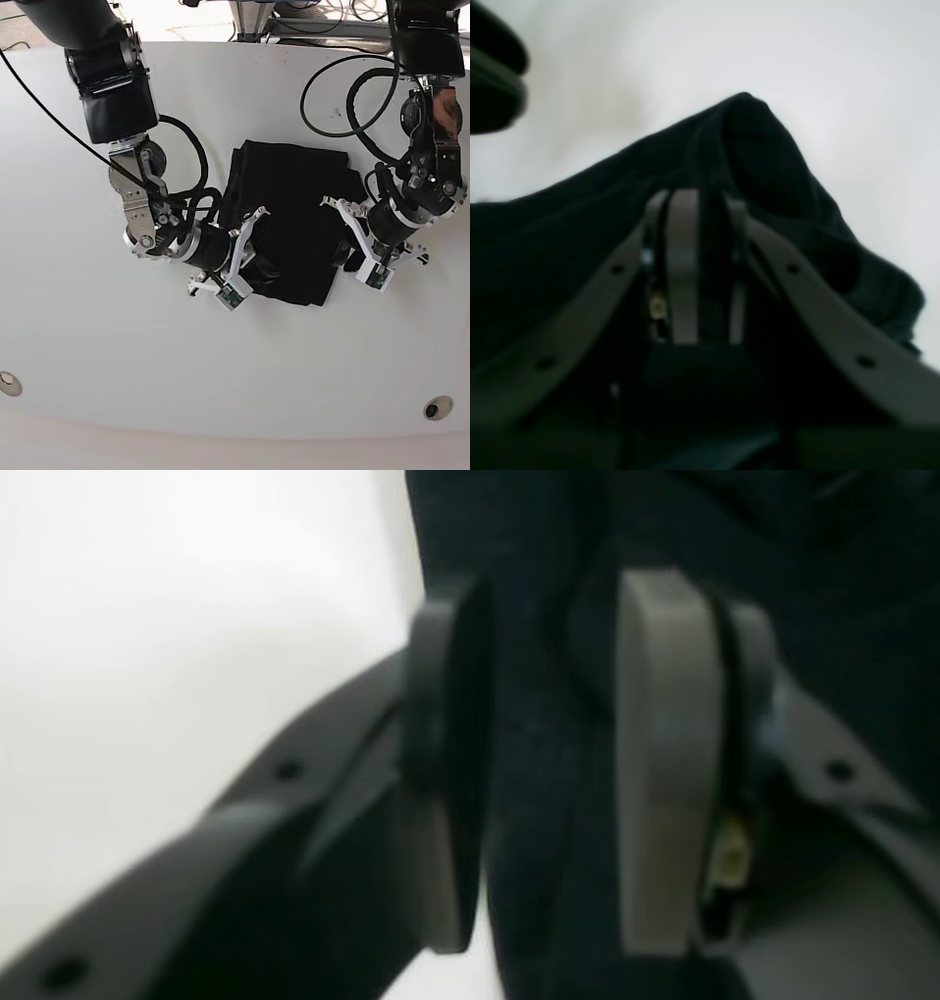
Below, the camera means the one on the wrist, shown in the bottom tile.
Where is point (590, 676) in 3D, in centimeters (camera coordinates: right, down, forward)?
(2.7, -1.3, 18.9)

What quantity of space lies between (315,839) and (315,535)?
156mm

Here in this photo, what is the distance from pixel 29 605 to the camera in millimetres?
234

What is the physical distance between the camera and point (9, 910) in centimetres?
22.0

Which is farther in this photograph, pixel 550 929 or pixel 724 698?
pixel 550 929

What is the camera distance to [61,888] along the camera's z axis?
0.717 feet

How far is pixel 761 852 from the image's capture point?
8.8 cm

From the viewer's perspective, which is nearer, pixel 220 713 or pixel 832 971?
pixel 832 971

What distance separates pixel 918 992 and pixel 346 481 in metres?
0.19

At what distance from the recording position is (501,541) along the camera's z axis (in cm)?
19.8

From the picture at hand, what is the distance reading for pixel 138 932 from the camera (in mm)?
68

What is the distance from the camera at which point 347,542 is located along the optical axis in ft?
0.72

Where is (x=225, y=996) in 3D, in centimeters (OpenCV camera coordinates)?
(-1.8, 1.9, 6.9)

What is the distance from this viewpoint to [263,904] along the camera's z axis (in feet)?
0.24

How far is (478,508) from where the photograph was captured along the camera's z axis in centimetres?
20.0

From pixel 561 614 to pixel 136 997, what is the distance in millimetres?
145

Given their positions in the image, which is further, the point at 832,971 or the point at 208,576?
the point at 208,576

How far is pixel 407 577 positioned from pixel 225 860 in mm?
149

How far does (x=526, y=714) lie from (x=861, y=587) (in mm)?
79

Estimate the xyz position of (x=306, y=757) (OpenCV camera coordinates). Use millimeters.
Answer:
(-16, 2, 90)
